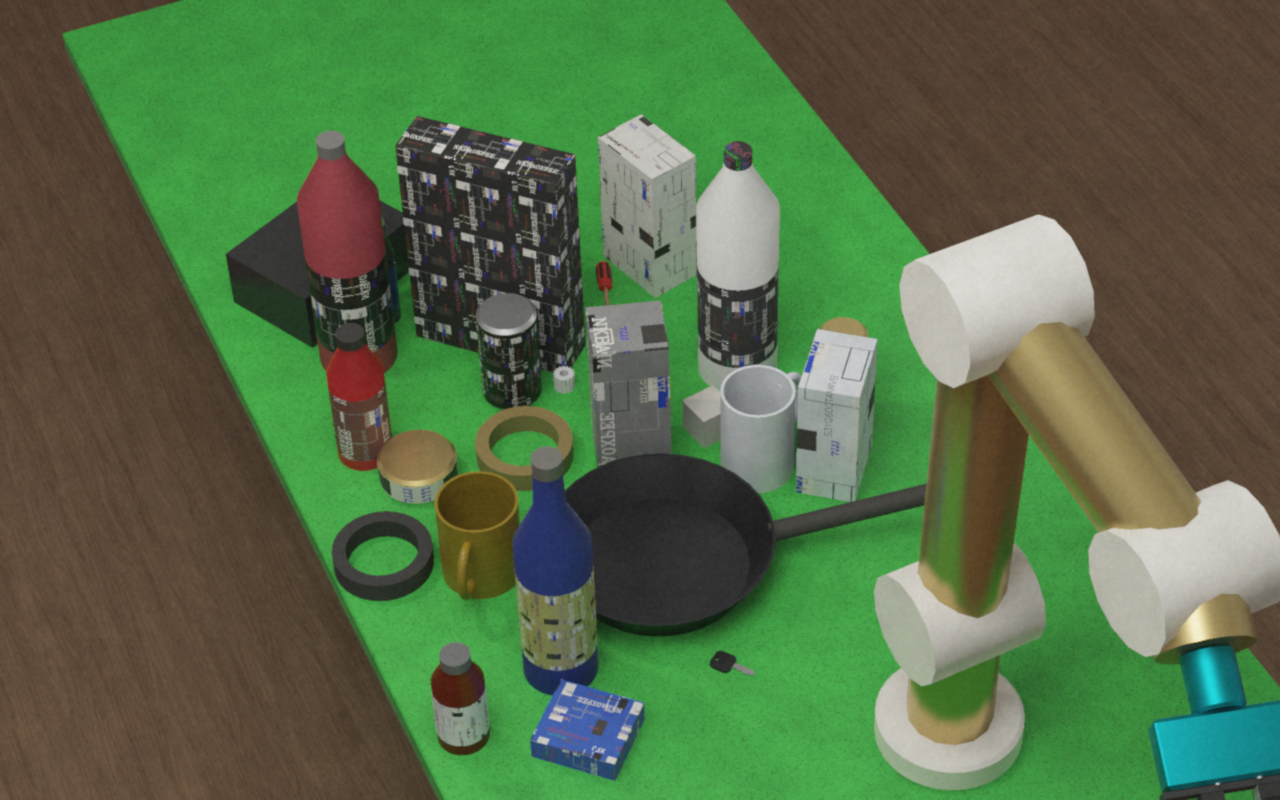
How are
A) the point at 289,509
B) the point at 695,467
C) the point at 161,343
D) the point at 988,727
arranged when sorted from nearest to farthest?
the point at 988,727
the point at 695,467
the point at 289,509
the point at 161,343

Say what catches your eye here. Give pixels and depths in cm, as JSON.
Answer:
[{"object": "box", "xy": [587, 730], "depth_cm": 261.9}, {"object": "key", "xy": [727, 663], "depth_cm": 270.7}]

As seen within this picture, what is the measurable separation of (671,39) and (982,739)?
1199 mm

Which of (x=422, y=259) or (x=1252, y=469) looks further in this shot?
(x=1252, y=469)

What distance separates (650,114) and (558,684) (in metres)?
0.934

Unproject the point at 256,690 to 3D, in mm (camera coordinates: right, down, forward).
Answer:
(-535, 405, 3766)

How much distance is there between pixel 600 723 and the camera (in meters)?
2.624

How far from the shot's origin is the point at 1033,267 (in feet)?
7.148

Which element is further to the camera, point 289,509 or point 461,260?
point 289,509

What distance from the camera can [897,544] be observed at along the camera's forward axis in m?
2.820

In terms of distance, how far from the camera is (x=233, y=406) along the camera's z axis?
417.1cm

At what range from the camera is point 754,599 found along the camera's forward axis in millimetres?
2770

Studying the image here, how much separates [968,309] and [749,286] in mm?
736

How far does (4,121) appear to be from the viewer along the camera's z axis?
4.689 m

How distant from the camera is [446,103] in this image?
3366 millimetres

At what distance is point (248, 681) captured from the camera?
12.395 feet

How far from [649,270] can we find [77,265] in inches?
64.15

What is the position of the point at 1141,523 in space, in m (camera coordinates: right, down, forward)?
(0.405, 0.100, 2.181)
